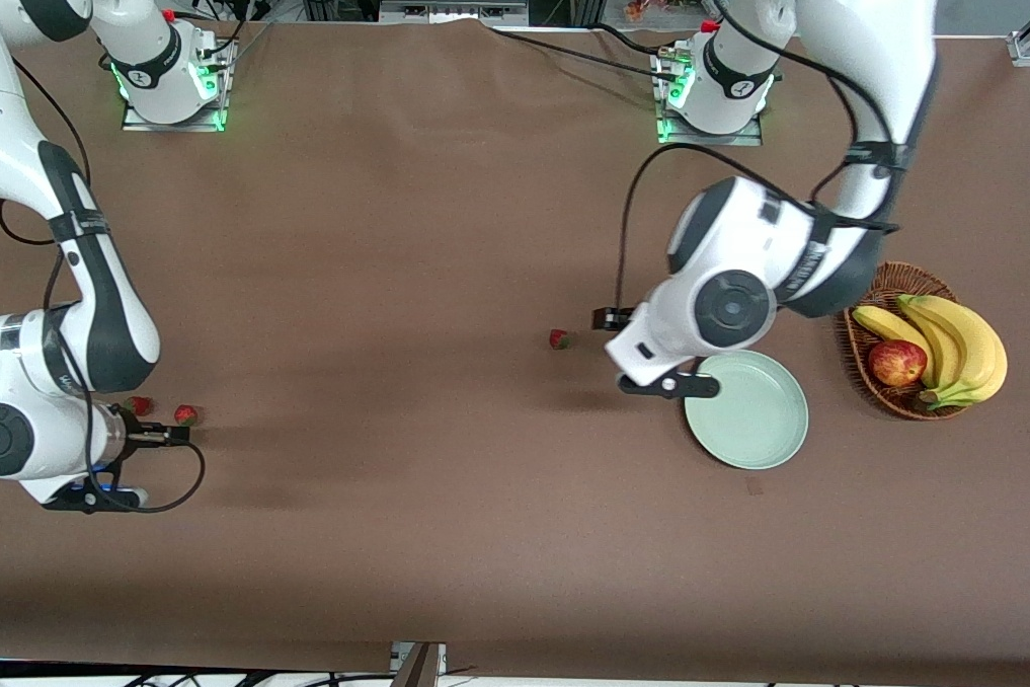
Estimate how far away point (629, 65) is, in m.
1.291
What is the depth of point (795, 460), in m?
1.040
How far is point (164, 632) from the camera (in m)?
0.970
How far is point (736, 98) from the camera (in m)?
1.165
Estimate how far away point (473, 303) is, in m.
1.140
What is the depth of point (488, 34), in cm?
128.5
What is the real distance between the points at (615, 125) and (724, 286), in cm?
78.8
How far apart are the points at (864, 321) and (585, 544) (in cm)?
60.1
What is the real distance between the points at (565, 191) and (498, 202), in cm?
12.5
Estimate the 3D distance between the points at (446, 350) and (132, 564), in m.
0.590
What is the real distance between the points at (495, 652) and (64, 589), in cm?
64.9
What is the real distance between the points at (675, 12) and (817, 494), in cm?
180.1
